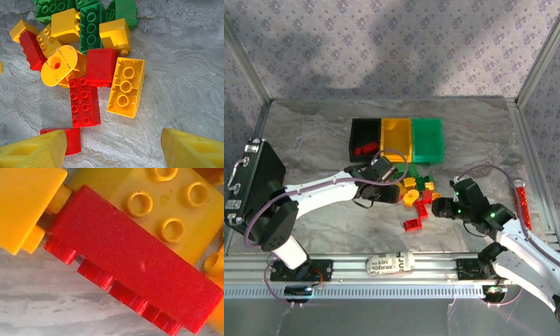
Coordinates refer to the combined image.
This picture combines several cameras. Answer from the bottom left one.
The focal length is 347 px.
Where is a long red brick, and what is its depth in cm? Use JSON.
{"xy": [133, 259], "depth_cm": 11.6}
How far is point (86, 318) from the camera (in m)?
0.15
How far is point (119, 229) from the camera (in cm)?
11.4
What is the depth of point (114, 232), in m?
0.11
